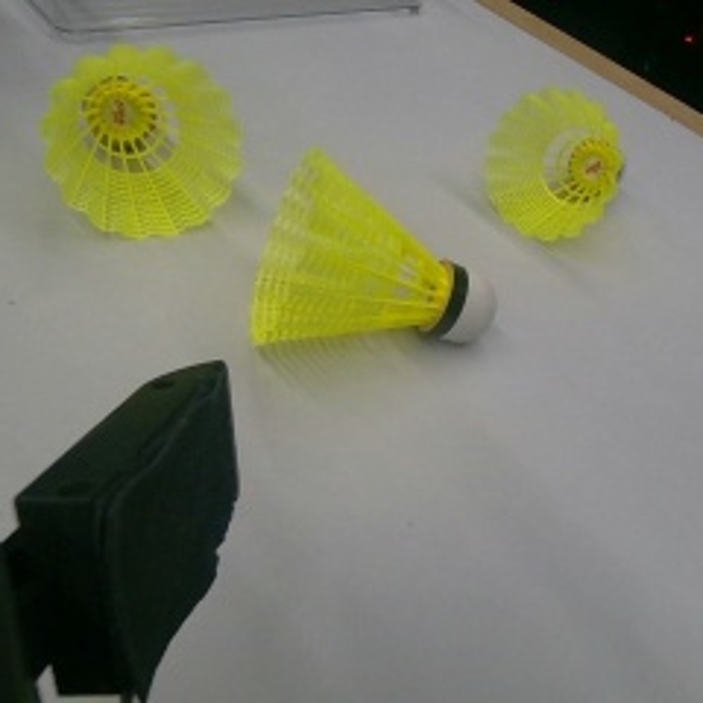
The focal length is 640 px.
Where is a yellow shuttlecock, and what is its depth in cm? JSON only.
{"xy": [139, 124], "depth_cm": 23.2}
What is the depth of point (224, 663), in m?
0.15
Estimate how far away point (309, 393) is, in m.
0.20
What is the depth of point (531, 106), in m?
0.29
